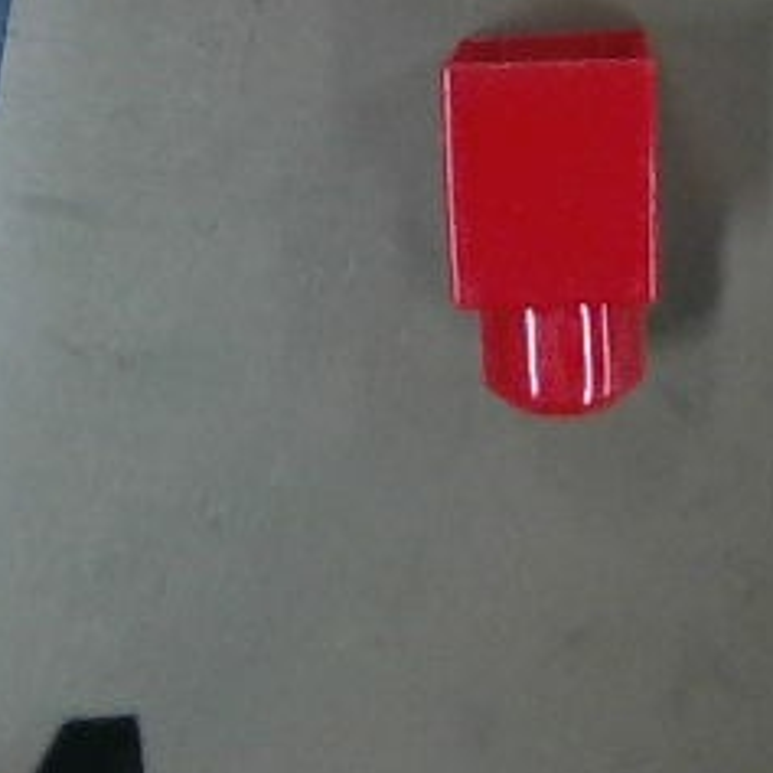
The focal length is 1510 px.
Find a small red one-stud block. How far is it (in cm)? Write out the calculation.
Location: (556, 220)
Endpoints: (448, 223), (660, 223)
Size in pixels = 660 - 448 = 212 px
Real size ≈ 3.1 cm
Distance = focal length · real size / size in pixels = 1510 · 3.1 / 212 = 22.1 cm
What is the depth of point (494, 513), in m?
0.265
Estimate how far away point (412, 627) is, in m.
0.272
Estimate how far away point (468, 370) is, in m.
0.260
